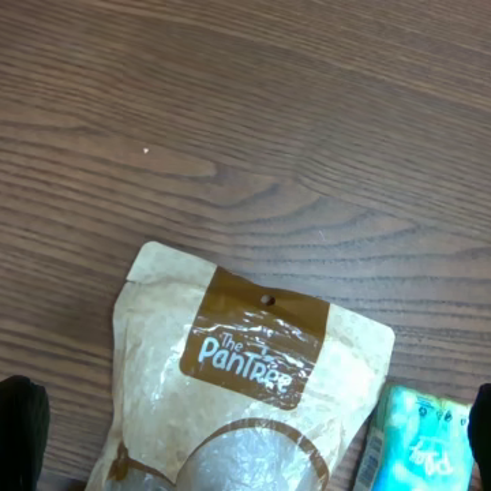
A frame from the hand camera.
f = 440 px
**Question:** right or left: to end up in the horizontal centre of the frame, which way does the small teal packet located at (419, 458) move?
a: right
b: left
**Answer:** b

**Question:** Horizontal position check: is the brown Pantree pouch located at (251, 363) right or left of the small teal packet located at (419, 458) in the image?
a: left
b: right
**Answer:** a

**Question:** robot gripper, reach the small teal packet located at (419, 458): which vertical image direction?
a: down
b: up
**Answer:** a

